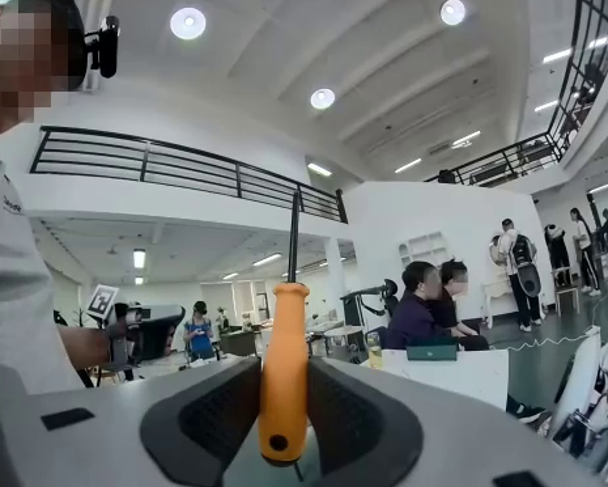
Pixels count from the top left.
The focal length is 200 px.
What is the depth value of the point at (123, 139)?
202 centimetres
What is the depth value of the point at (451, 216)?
340 centimetres
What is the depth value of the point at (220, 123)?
343 centimetres
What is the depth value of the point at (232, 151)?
350 centimetres
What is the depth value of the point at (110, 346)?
22 centimetres
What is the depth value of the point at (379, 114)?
553 centimetres
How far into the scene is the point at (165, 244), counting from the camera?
332 centimetres
